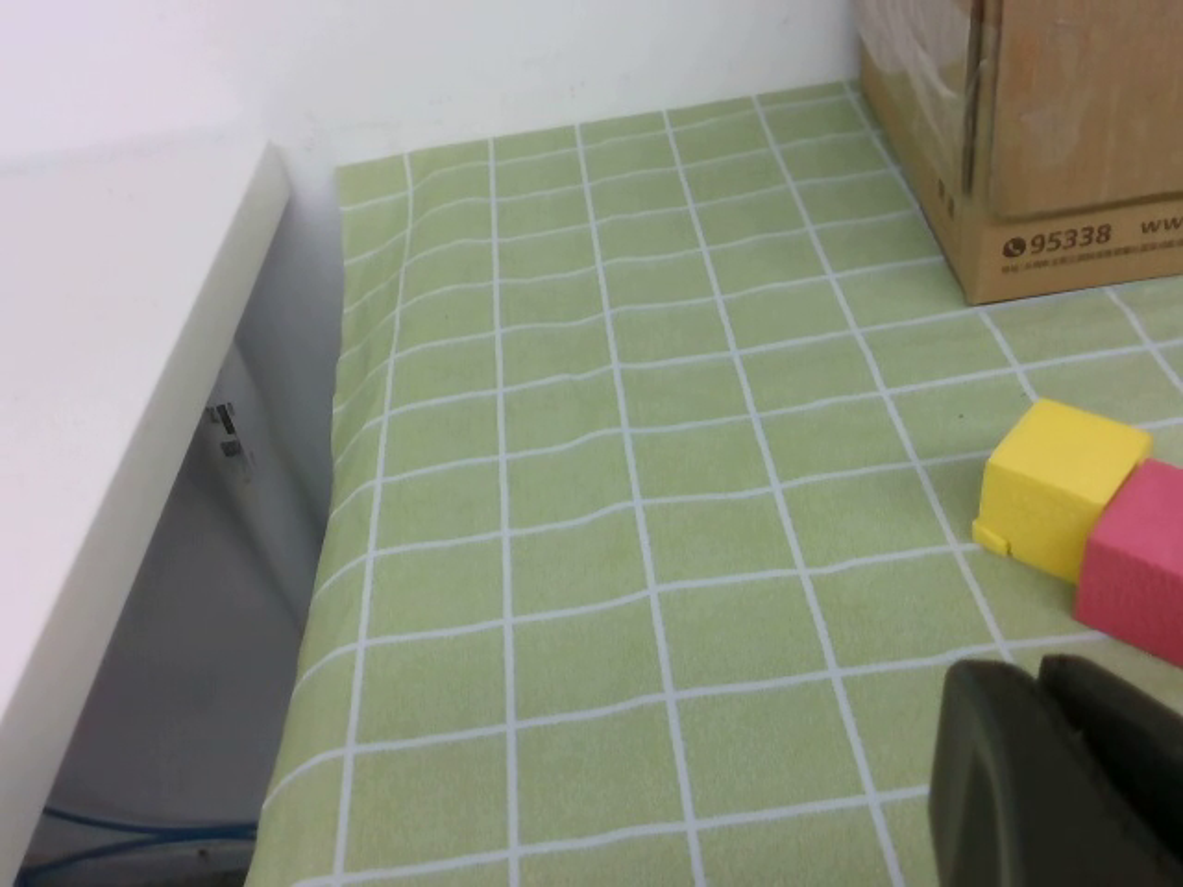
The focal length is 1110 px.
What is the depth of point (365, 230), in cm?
59.7
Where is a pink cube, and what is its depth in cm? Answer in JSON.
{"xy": [1132, 571], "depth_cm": 30.0}
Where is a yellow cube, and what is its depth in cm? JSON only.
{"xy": [1065, 461], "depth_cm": 32.6}
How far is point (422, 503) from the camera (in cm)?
41.1
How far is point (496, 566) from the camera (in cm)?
38.0
